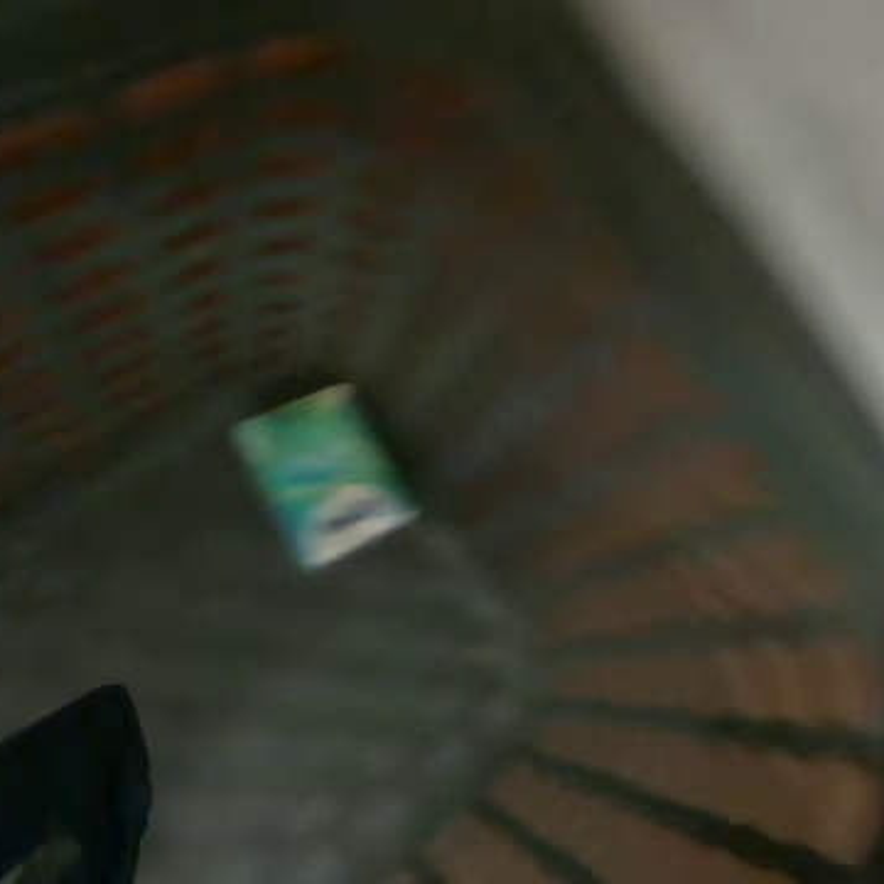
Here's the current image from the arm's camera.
For the small green packet located at (325,475), is its width over 1.6 inches? (yes/no) Yes
